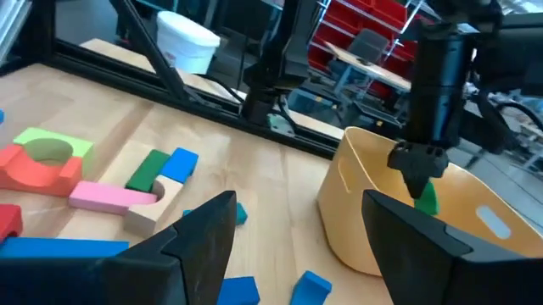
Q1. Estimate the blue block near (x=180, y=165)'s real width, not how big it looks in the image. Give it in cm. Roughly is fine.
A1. 3

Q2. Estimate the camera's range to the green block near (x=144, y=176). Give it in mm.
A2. 311

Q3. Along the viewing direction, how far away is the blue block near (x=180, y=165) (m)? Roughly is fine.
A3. 0.33

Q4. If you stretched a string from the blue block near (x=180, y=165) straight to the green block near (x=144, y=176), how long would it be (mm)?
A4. 41

